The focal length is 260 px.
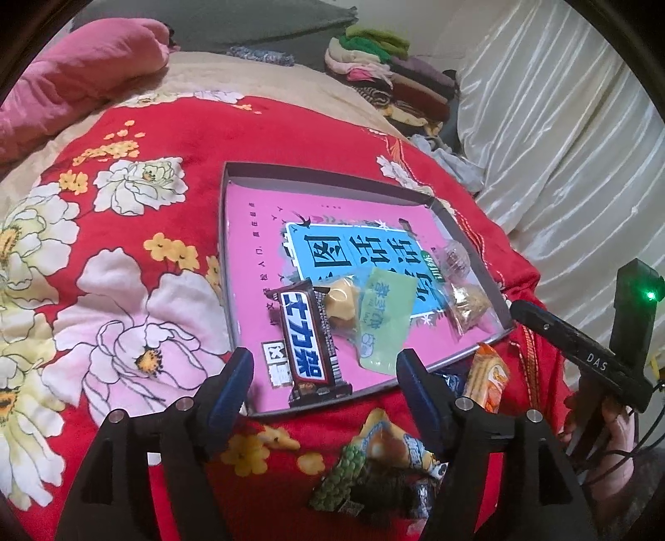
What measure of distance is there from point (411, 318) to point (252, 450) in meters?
0.172

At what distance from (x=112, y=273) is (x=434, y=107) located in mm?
1977

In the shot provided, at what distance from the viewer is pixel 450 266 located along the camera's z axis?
0.852 feet

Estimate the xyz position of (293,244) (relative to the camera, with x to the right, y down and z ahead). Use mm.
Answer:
(-30, -36, 225)

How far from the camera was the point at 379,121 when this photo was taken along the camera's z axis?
0.706 m

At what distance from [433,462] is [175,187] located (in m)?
0.309

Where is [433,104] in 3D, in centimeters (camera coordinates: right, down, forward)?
(74.6, -126.9, 135.8)

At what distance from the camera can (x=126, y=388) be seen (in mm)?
98

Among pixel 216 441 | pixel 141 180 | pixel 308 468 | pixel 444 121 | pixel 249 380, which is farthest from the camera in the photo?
pixel 444 121

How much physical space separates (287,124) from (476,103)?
1.712m

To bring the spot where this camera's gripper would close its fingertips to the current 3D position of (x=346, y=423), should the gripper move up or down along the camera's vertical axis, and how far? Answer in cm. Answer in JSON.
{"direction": "down", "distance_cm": 5.0}

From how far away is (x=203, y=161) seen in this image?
0.812 feet

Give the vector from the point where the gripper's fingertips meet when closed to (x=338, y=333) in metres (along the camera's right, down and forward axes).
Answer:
(0.008, 0.000, 0.053)

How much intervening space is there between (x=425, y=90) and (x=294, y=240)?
1.818 meters

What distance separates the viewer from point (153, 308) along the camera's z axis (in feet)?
0.478

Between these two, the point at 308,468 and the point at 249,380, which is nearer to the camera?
the point at 249,380

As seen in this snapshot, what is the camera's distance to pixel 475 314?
0.229 metres

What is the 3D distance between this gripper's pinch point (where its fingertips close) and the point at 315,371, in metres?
0.021

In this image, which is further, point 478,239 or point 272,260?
point 478,239

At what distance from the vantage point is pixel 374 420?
14.5cm

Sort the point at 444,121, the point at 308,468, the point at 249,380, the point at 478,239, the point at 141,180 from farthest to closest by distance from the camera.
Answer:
1. the point at 444,121
2. the point at 478,239
3. the point at 141,180
4. the point at 308,468
5. the point at 249,380

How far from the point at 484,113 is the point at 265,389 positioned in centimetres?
200.0

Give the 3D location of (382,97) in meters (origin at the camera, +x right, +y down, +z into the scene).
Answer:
(0.337, -1.147, 1.235)

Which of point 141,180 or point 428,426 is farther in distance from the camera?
point 141,180

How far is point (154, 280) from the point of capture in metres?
0.143

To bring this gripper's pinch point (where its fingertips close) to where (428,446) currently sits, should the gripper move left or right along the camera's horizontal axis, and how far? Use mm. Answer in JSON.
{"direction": "right", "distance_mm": 35}

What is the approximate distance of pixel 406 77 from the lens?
1.243 m
